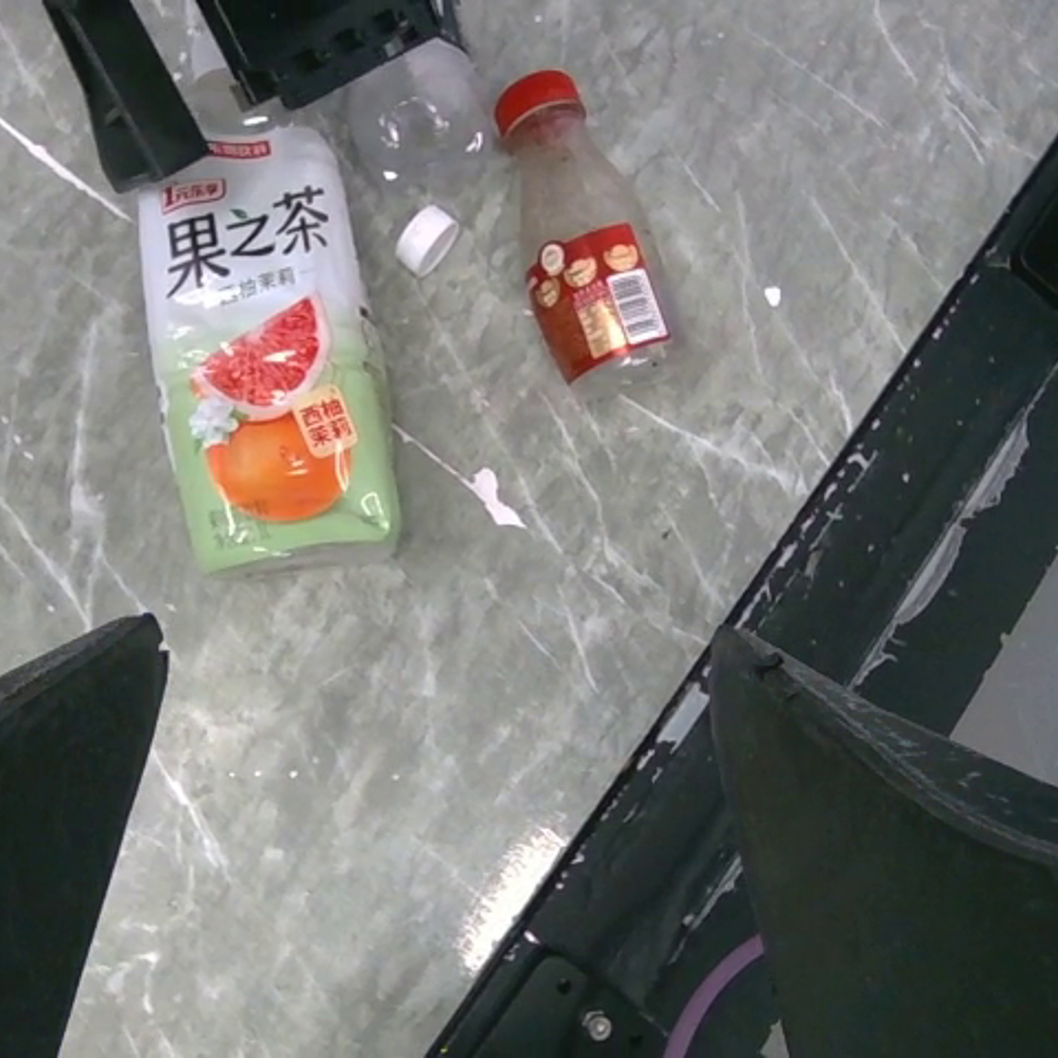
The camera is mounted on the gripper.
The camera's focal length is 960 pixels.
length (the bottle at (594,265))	15.1cm
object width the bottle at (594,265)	5.5cm
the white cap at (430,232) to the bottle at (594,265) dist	7.5cm
